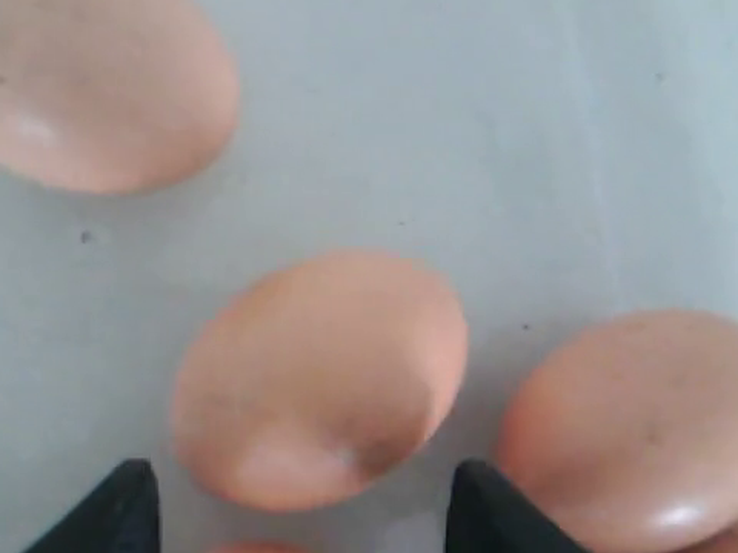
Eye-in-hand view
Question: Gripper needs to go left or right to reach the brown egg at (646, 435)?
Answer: Right, no doubt.

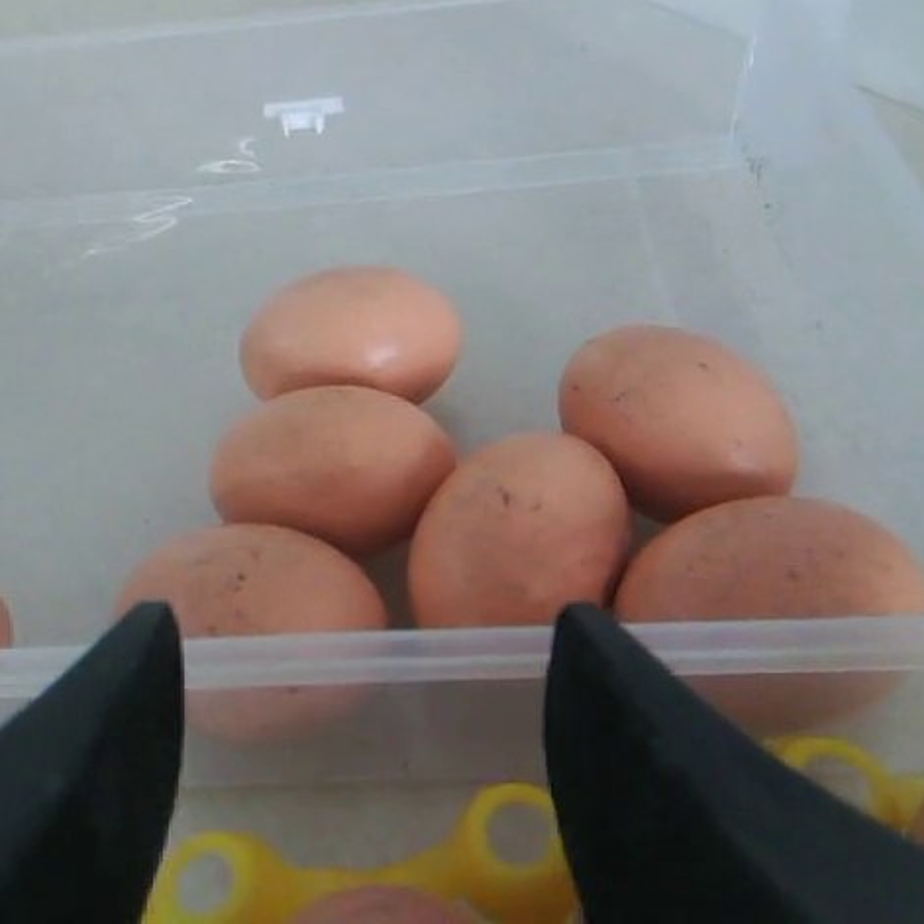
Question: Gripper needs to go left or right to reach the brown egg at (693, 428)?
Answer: Right, no doubt.

